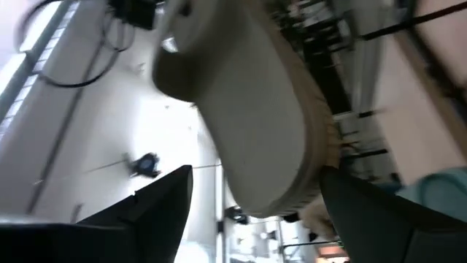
Operator: For the TCP to reach the lifted grey slide at column 251, row 125, what translation is needed in the TCP frame? Report lengths in mm.
Robot: Approximately 0 mm left, 10 mm up and 44 mm forward.
